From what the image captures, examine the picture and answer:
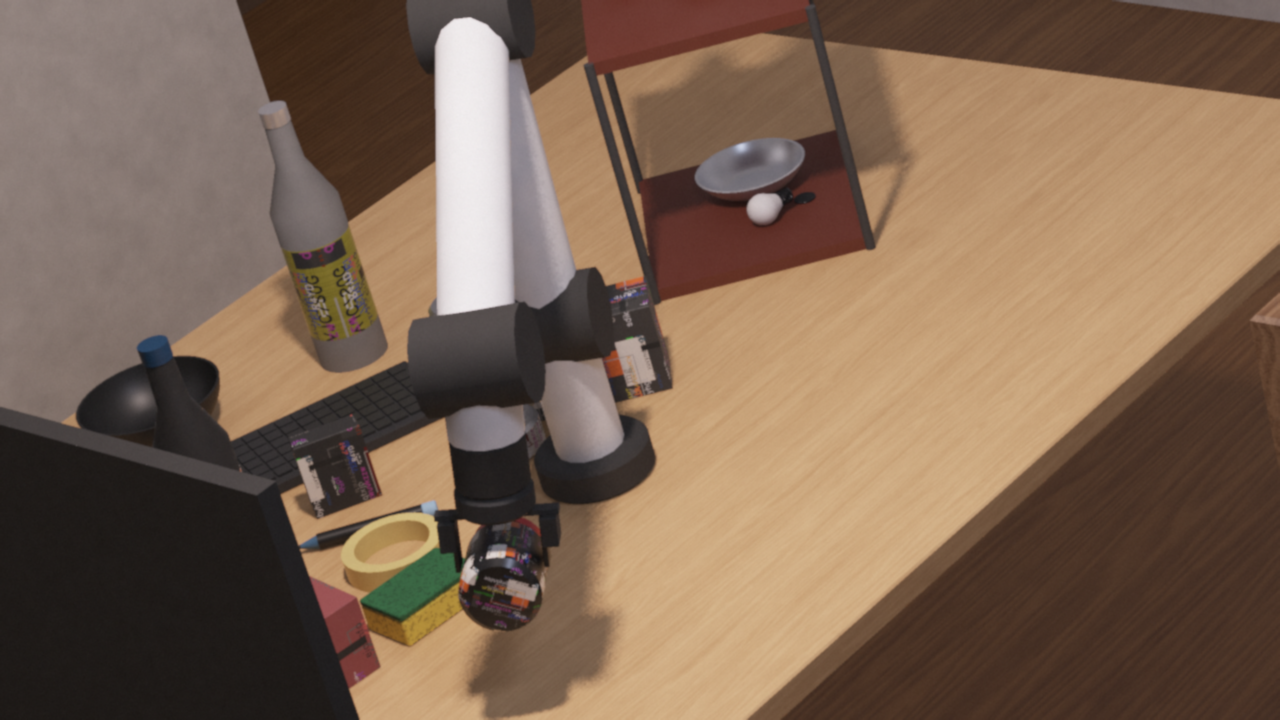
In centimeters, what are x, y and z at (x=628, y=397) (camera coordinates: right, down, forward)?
(-1.2, 3.8, 368.4)

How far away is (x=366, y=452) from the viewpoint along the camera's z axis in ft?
11.869

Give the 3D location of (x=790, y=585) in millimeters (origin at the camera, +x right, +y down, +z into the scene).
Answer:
(136, 205, 3306)

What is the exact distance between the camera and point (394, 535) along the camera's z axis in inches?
139.70

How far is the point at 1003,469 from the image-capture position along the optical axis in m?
3.386

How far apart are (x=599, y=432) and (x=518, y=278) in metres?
0.181

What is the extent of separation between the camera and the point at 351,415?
142.72 inches

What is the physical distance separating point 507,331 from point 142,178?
7.522 feet

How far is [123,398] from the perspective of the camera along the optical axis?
391.2cm

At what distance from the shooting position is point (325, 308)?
12.663 ft

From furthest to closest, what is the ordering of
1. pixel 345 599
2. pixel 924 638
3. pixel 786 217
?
pixel 924 638, pixel 786 217, pixel 345 599

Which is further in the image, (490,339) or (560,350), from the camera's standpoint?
(560,350)

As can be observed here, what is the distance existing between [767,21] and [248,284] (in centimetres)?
190.0

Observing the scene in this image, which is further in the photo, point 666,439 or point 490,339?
point 666,439

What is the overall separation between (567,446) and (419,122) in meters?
3.292

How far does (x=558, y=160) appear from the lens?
4.227 meters

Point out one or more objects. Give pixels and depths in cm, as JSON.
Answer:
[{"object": "bulb", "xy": [768, 206], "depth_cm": 389.5}, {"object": "bowl", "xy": [750, 168], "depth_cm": 403.1}]

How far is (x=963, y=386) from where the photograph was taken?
353.8cm
